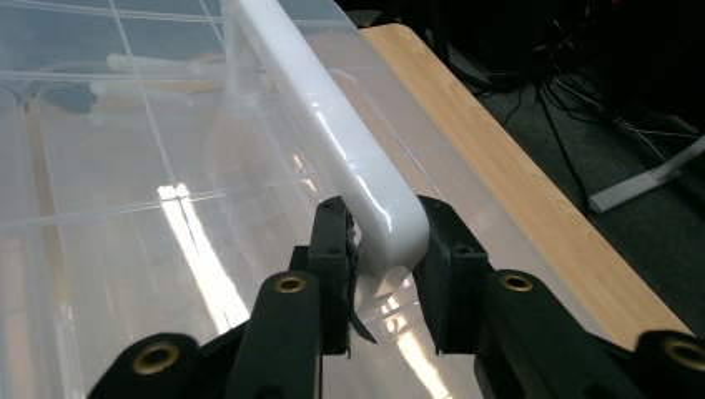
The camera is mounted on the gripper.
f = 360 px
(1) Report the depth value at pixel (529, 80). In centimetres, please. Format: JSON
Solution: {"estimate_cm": 158.0}
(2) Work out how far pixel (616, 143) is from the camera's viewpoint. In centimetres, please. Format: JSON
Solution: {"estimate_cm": 150.8}
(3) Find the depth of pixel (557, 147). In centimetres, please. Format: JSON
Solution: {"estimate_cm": 144.4}
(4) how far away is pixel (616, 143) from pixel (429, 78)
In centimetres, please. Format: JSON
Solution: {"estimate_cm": 141.9}
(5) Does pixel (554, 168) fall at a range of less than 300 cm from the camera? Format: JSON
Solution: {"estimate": true}
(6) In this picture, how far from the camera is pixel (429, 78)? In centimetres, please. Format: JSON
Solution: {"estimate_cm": 50.4}
